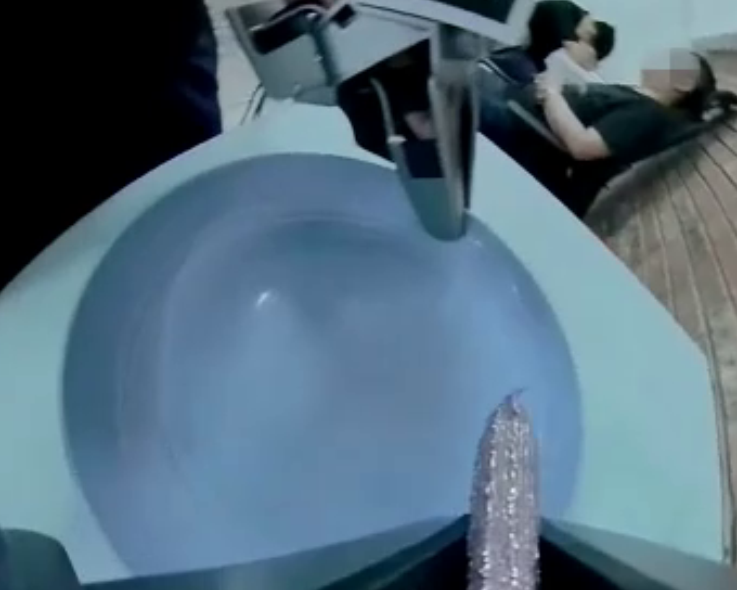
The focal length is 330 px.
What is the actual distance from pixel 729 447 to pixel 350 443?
17.77 inches

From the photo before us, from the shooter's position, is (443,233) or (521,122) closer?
(443,233)

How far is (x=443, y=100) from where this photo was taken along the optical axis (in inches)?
5.62

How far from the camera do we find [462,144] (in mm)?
164

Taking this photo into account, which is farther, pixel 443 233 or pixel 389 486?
pixel 443 233

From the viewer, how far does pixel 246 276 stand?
187mm

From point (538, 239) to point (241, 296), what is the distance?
262 millimetres

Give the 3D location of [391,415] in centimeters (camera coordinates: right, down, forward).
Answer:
(0.9, 6.0, 16.3)

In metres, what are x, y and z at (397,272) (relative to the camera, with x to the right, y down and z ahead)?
(0.018, -0.015, 0.214)

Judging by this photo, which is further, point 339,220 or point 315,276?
point 339,220

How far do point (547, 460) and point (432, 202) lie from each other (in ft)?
0.556

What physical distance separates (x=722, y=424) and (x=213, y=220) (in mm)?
565

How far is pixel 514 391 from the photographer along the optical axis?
0.186 metres

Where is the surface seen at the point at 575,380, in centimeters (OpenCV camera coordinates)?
(13.3, 5.4, 18.0)

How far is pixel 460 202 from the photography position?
0.189 metres

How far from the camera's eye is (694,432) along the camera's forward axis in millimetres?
220

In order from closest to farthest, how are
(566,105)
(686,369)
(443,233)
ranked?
(443,233) → (686,369) → (566,105)

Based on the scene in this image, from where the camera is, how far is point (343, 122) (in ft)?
0.950

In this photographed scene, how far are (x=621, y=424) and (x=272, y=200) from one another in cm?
30.2

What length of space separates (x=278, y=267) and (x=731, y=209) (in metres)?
0.863

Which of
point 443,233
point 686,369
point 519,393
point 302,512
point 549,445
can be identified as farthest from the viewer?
point 686,369

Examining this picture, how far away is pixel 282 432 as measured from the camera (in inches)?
5.82

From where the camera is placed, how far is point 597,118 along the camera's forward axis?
0.811 metres
